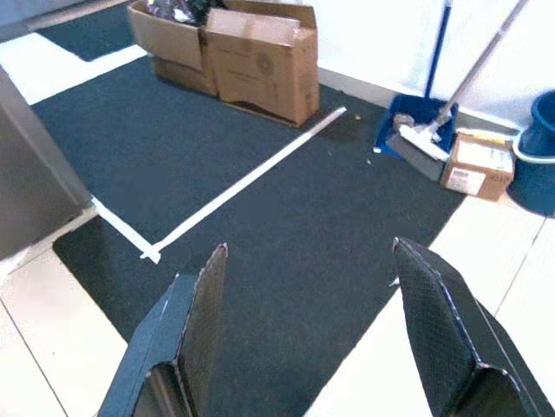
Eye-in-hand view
Which of these two is further from the camera: point (229, 203), point (394, 120)?
Answer:
Point (394, 120).
I'd like the distance from the camera to point (331, 311).
Answer:
Roughly 34.7 in.
Which one is closer up, point (345, 381) or point (354, 270)?
Answer:
Point (345, 381).
Compute the norm of the vector from point (354, 270) to point (229, 203).
Answer:
Roughly 17.4 in.
How far is point (394, 120) located from point (345, 381)?
Answer:
Roughly 37.2 in.
